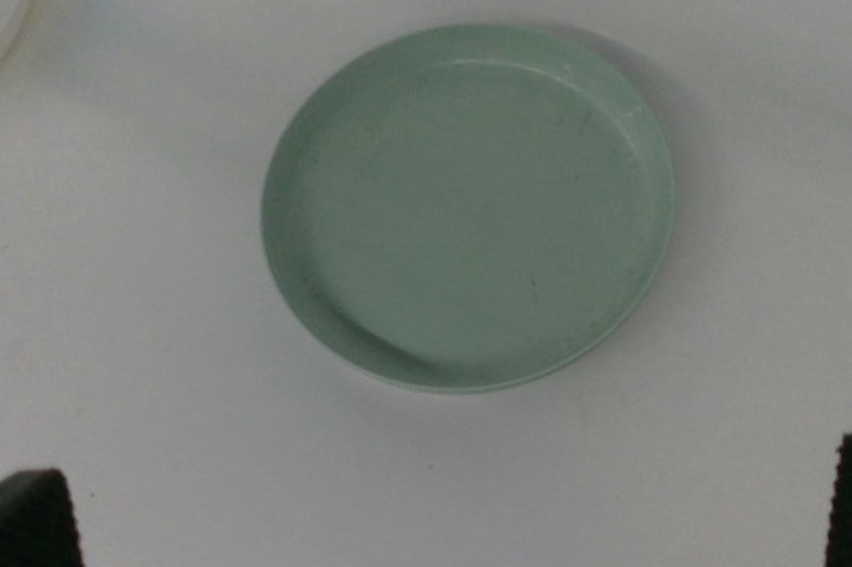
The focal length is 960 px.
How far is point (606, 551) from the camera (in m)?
0.380
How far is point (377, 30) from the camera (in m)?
0.488
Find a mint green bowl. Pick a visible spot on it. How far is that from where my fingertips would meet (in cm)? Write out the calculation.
Where the fingertips would meet: at (468, 554), depth: about 11.9 cm
Mint green bowl: at (468, 196), depth: about 44.3 cm
Forward = object depth - fingertip depth = 44.3 - 11.9 = 32.4 cm
Right of the fingertips: about 2.0 cm
Down from the fingertips: about -7.8 cm
Straight-line distance = sqrt(forward^2 + right^2 + down^2) = sqrt(32.4^2 + 2.0^2 + (-7.8)^2) = 33.4 cm
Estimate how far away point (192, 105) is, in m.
0.485
